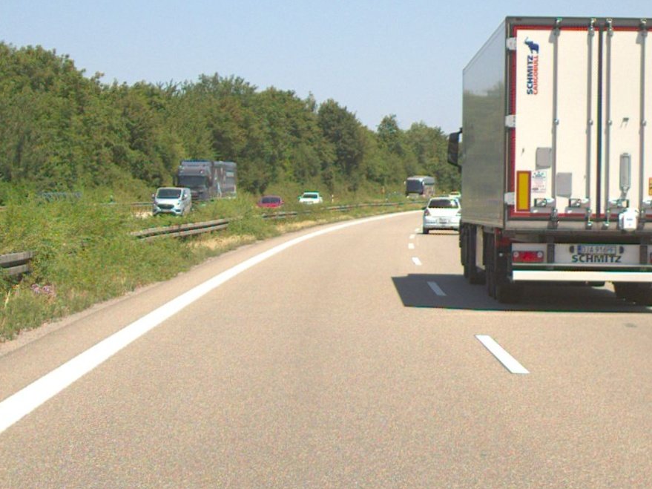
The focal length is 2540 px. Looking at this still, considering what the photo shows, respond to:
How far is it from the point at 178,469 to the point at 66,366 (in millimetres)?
8347

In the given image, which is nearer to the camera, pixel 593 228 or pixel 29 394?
pixel 29 394

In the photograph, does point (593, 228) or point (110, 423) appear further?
point (593, 228)

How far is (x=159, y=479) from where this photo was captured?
1363 centimetres

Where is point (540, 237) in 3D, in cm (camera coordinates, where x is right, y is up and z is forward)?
(299, 10, 3552)

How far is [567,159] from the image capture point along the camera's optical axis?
33.7 metres

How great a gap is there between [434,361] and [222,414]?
6.20 m

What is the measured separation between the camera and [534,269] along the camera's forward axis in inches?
1419

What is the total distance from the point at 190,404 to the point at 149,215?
116 feet

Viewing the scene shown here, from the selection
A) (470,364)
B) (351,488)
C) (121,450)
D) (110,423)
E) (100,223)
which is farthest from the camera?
(100,223)

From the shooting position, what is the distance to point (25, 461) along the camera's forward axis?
14.4 metres

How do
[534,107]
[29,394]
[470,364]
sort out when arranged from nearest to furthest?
[29,394] → [470,364] → [534,107]

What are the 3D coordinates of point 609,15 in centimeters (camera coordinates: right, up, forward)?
(375, 301, 3366)

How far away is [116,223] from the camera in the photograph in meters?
46.8

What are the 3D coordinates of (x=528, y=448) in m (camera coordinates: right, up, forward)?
(1.23, -1.23, 15.44)

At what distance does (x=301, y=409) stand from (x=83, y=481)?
4.62 meters

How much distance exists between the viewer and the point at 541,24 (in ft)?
109

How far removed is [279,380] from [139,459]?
19.8ft

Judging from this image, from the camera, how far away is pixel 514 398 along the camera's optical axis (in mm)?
19266

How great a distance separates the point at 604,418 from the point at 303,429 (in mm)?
2305

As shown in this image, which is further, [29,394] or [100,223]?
[100,223]

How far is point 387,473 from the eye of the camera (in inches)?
552

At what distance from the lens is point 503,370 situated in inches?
871
